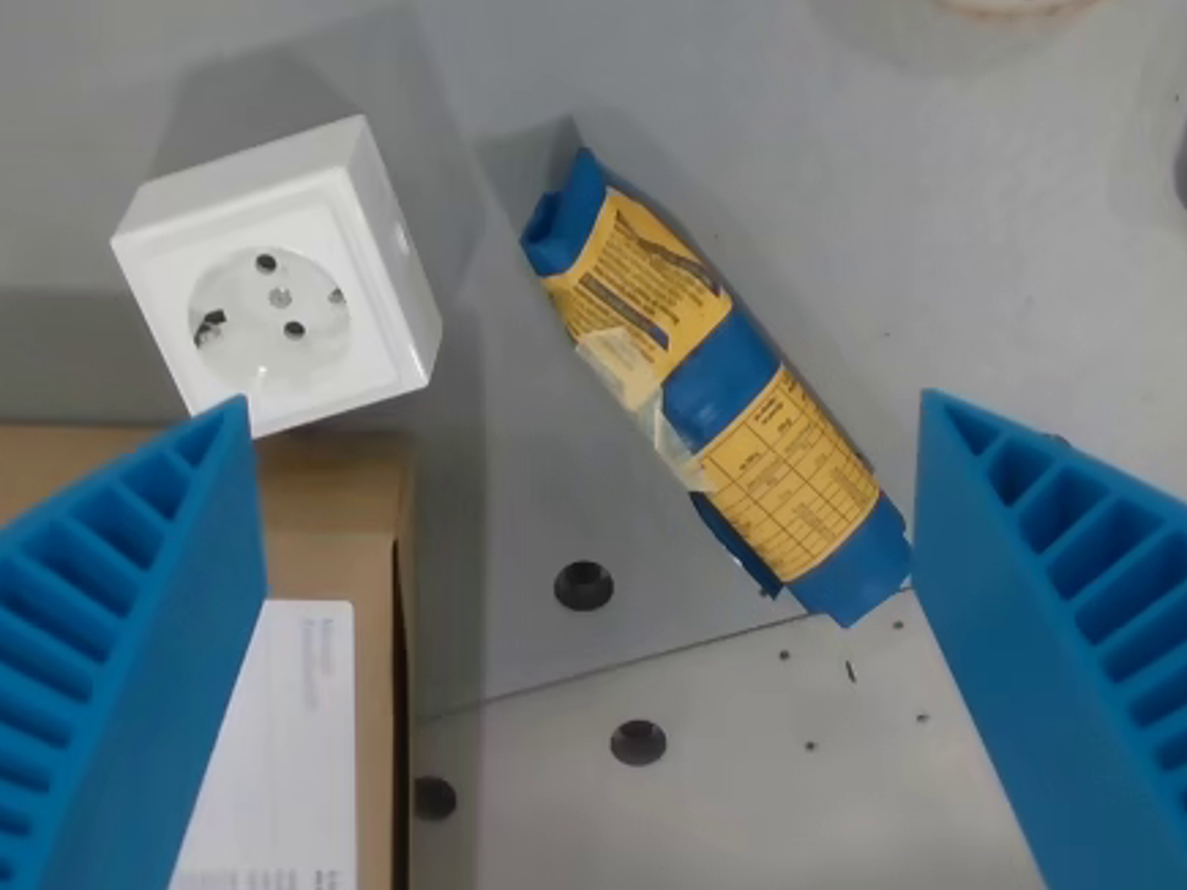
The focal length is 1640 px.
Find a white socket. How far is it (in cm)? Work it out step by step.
Pixel: (274, 271)
Edge pixels: (234, 156), (320, 415)
Apparent span = √((320 - 234)² + (415 - 156)²) = 273 px
Real span ≈ 7.0 cm
Distance from the camera = focal length × real span / apparent span = 1640 × 7.0 / 273 = 42.1 cm
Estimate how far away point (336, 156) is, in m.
0.403
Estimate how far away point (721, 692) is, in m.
0.514
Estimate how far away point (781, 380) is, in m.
0.445
